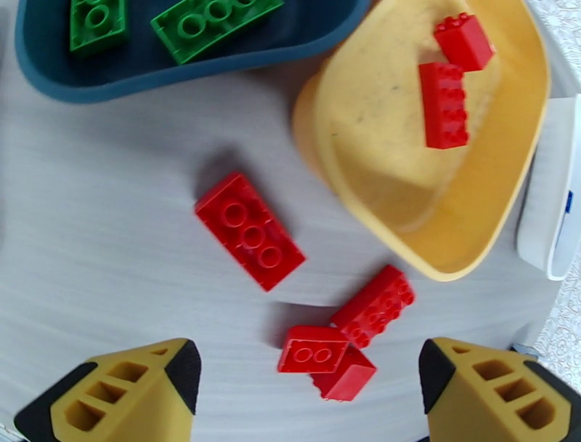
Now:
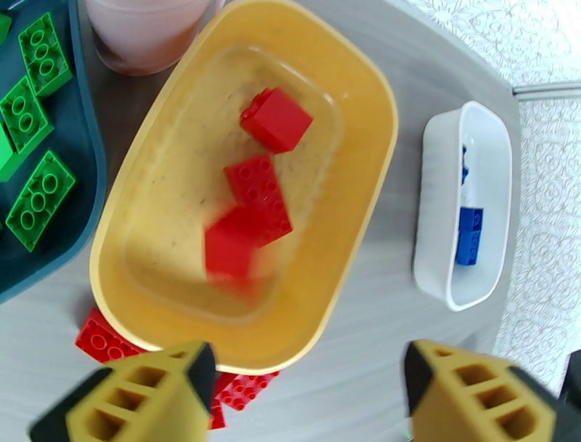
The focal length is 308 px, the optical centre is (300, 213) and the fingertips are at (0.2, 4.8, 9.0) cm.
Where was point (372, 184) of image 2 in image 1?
[531, 125]
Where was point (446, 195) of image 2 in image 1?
[555, 172]
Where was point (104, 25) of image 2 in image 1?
out of view
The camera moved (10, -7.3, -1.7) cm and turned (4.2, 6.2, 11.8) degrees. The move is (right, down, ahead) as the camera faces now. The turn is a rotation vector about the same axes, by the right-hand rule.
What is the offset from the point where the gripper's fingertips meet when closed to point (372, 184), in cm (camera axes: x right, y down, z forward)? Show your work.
Same point in image 1: (531, 125)
Lens distortion: too large to triangulate
Depth by eye ~ 23.1 cm
Right of the camera ~ 5.5 cm
Down from the camera ~ -2.3 cm
From the fingertips = (right, down, depth) - fingertips = (5.5, -2.3, 23.1) - (0.2, 4.8, 9.0) = (5.3, -7.1, 14.1) cm
Would the fingertips close on that exact spot? no
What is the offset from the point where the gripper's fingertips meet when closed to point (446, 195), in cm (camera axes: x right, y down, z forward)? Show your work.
Same point in image 1: (555, 172)
Lens distortion: too large to triangulate
Depth by eye ~ 29.6 cm
Right of the camera ~ 15.4 cm
Down from the camera ~ -1.9 cm
From the fingertips = (right, down, depth) - fingertips = (15.4, -1.9, 29.6) - (0.2, 4.8, 9.0) = (15.2, -6.7, 20.6) cm
Would the fingertips close on that exact spot? no
